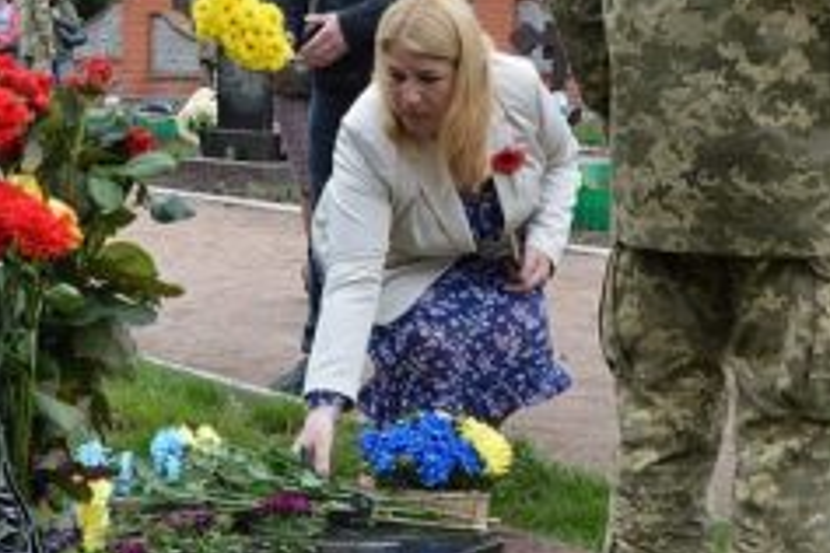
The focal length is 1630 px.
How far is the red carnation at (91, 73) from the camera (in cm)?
289.5
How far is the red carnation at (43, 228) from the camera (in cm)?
232.8
